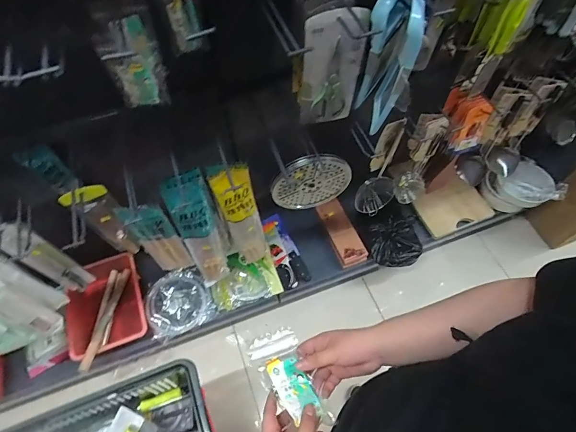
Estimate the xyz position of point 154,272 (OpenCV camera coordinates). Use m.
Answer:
(-0.514, 0.218, 1.367)

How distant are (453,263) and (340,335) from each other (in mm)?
1382

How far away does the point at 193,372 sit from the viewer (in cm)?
76.1

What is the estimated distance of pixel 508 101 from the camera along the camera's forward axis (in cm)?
92.7

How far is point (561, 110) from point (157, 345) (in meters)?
1.567

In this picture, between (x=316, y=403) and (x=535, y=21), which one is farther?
(x=535, y=21)

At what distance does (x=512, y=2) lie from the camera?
0.596m

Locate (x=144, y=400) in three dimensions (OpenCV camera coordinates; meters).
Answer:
(-0.328, 0.420, 0.811)

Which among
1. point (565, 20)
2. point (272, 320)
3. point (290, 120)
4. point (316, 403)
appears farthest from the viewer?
point (272, 320)

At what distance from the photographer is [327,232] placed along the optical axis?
4.707 feet

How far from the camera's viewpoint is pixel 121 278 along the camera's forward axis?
1.316 meters

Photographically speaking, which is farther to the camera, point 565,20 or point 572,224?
point 572,224

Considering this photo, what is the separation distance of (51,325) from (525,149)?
1.572 metres

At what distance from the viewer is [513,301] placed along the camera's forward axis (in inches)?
18.93

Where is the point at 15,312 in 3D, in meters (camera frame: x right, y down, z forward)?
(-0.626, 0.222, 0.819)

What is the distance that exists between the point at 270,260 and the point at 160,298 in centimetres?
43.9

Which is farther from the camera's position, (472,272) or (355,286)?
(472,272)

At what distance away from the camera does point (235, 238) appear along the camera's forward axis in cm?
109.8

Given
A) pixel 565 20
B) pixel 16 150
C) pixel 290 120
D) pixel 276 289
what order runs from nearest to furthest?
pixel 565 20 → pixel 16 150 → pixel 290 120 → pixel 276 289

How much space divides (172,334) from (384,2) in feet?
3.917

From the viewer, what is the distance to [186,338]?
1.316 m

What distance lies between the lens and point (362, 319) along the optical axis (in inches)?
61.13

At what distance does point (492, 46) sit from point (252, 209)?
0.655 meters
